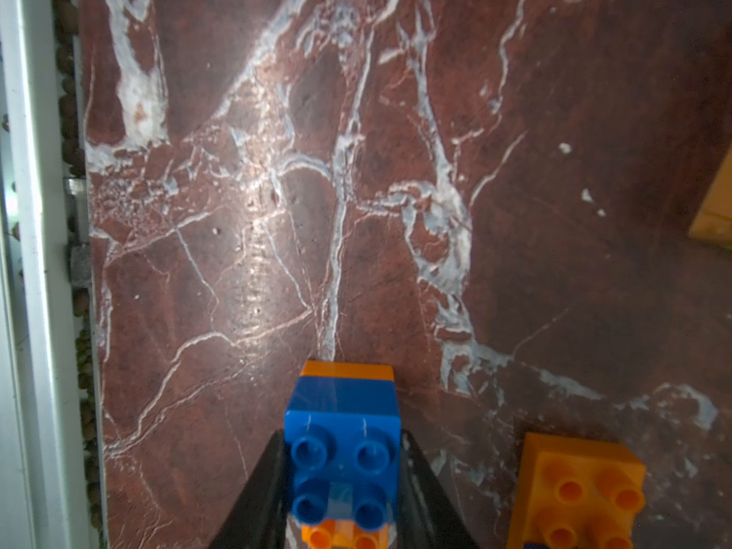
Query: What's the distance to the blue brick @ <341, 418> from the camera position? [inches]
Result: 3.3 inches
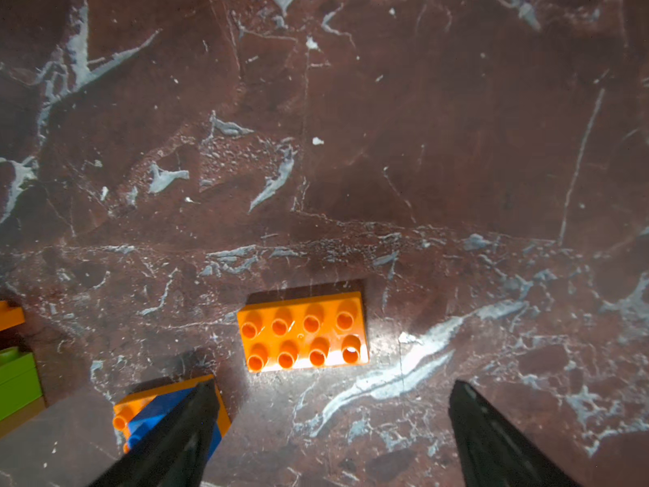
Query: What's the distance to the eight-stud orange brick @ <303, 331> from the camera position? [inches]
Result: 5.4 inches
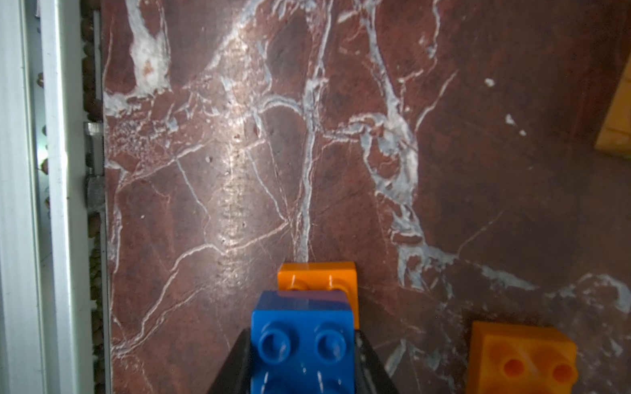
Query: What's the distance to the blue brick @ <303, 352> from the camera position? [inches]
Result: 3.3 inches
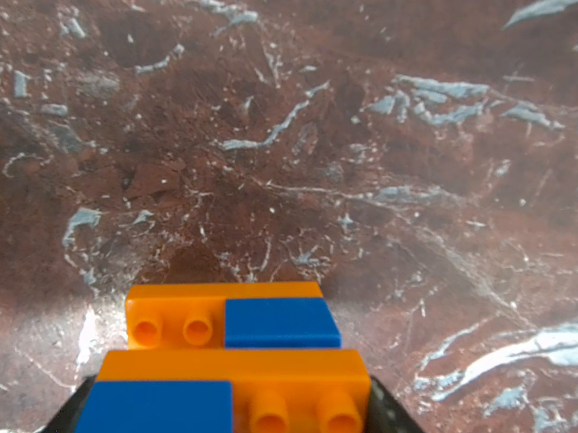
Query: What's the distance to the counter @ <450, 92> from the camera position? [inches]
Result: 4.7 inches
